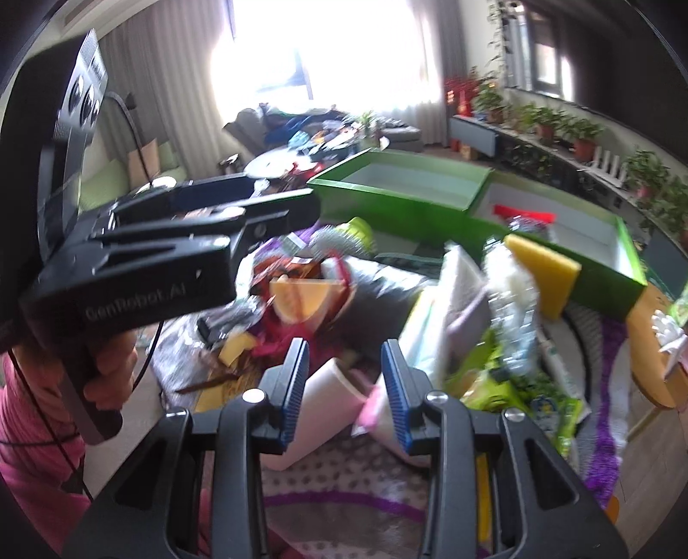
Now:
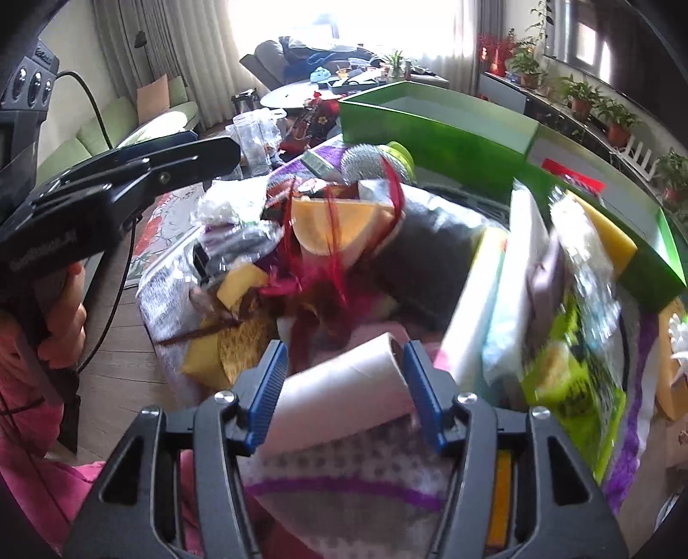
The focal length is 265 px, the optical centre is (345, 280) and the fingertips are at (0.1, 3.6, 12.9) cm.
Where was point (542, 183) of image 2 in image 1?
[486, 232]
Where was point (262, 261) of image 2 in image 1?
[252, 329]
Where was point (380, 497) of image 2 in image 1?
[356, 506]
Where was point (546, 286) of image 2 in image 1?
[459, 329]
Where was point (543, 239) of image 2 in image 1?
[473, 287]
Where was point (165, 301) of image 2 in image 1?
[174, 362]
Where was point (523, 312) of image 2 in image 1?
[442, 351]
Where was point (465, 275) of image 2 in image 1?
[401, 329]
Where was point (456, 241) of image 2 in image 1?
[395, 302]
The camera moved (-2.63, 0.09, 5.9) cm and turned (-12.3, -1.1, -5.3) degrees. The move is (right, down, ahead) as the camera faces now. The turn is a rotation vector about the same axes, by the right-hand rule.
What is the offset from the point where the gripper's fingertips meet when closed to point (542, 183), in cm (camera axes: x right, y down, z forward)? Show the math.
Match in image 1: (486, 232)
Lens distortion: too large to triangulate
Estimated depth ≈ 21.2 cm
Right of the camera ≈ 21.2 cm
Down from the camera ≈ -10.4 cm
From the fingertips = (right, down, depth) - fingertips = (21.2, -10.4, 21.2) - (0.1, 3.6, 12.9) = (21.1, -14.0, 8.3) cm
Between the fingers? no
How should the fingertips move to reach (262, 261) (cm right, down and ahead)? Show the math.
Match in image 1: (252, 329)
Lens distortion: small
With the camera's turn undone = (252, 329) rotated by (12.3, 1.1, 5.3) degrees = (257, 263)
Parallax in x = 257 - 262 = -5 px, too small to triangulate
Estimated depth ≈ 19.2 cm
Right of the camera ≈ -6.2 cm
Down from the camera ≈ -1.4 cm
From the fingertips = (right, down, depth) - fingertips = (-6.2, -1.4, 19.2) - (0.1, 3.6, 12.9) = (-6.3, -5.0, 6.3) cm
Between the fingers? no
